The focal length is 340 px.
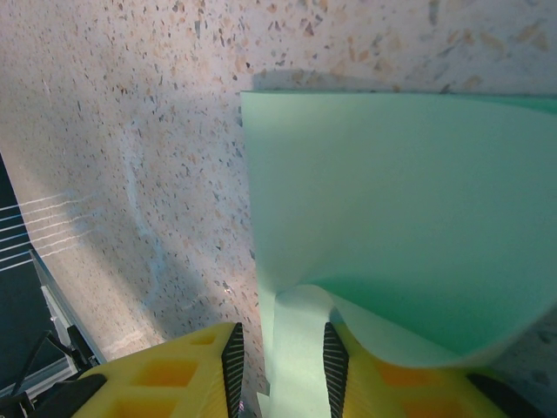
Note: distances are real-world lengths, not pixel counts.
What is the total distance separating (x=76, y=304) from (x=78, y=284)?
78mm

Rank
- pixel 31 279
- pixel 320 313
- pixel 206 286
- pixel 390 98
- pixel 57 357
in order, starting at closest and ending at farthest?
pixel 390 98
pixel 320 313
pixel 206 286
pixel 31 279
pixel 57 357

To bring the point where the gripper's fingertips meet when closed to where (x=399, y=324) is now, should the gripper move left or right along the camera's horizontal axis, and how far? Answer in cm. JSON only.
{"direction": "right", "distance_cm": 2.5}

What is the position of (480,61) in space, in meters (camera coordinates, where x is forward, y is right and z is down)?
(0.051, 0.030, -0.023)

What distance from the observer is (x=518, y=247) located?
0.177 feet

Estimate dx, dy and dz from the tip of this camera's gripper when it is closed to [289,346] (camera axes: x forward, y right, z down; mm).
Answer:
(16, 2, 8)

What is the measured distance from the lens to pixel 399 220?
0.068 metres

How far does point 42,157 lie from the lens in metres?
0.293

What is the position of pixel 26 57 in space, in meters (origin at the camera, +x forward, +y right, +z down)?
(0.232, -0.174, -0.106)

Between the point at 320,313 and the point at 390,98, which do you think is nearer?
the point at 390,98

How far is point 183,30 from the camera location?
0.327 feet

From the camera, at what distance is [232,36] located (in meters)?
0.086

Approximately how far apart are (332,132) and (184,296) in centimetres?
12.0

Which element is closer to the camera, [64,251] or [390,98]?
[390,98]

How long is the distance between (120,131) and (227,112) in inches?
3.25

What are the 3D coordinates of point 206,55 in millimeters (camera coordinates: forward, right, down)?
(95, -21, -44)

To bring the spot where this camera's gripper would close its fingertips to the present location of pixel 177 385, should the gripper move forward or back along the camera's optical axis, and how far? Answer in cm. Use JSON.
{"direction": "back", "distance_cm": 2.2}

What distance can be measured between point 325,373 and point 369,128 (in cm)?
6.7

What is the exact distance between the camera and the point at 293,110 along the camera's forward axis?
7.8 cm

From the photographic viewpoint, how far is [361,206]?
73 mm

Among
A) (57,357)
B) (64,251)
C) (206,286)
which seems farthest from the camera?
(57,357)

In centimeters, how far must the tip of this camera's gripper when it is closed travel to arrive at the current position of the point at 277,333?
1.9

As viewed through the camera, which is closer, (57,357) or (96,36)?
(96,36)

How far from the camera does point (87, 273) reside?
0.310m

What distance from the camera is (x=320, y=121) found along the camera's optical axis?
0.242 ft

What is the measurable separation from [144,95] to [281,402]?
0.126m

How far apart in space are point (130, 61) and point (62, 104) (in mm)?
110
